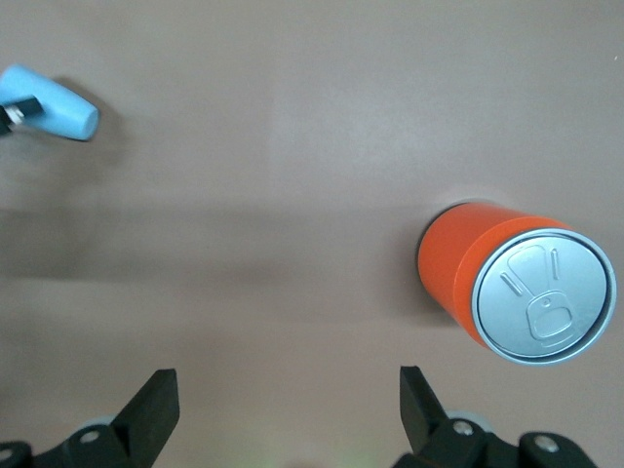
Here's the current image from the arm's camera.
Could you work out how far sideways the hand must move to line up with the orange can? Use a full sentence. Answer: The horizontal offset in the image from the tool tip to the orange can is 25.6 cm to the right.
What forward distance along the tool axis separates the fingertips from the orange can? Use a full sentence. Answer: The axial distance from the jaws to the orange can is 25.8 cm.
